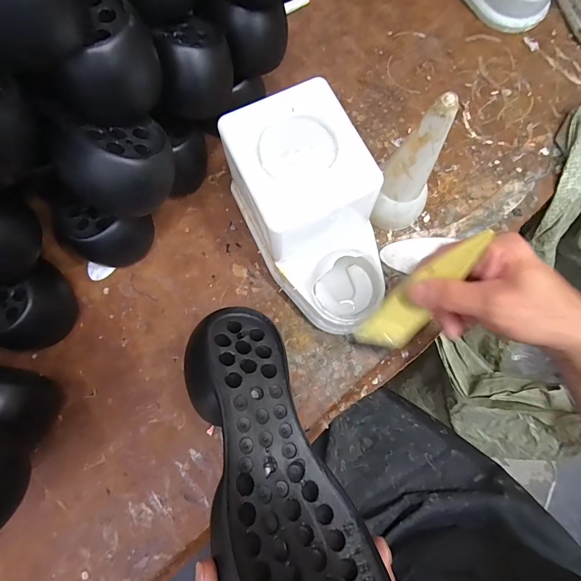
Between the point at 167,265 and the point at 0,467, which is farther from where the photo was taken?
the point at 167,265

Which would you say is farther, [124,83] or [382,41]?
[382,41]

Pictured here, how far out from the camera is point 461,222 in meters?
0.394

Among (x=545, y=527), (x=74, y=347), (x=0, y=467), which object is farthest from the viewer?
(x=545, y=527)

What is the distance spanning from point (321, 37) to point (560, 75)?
11.62 inches

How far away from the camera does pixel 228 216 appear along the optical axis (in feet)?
1.302

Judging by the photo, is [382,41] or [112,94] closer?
[112,94]

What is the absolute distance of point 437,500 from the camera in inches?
16.66

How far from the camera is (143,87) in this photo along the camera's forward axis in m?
0.271

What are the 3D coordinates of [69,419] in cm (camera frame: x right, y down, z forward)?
(-21.4, 12.5, 35.1)

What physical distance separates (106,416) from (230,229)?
0.734 feet

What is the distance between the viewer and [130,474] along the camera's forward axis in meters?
0.339

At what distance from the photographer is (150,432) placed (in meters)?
0.347

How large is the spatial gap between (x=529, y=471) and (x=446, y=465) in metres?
0.715

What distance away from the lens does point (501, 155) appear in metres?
0.411

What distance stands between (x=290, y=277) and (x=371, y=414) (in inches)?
11.86

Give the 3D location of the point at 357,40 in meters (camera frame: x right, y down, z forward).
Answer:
(0.083, -0.312, 0.452)

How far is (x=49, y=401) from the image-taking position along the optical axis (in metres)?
0.352

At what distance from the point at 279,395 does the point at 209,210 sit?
0.739ft

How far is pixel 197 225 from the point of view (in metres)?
0.396

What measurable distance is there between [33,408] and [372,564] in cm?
31.2

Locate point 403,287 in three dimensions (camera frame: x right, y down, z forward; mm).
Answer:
(88, -2, 281)

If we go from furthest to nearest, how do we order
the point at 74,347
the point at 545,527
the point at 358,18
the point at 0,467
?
the point at 358,18
the point at 545,527
the point at 74,347
the point at 0,467
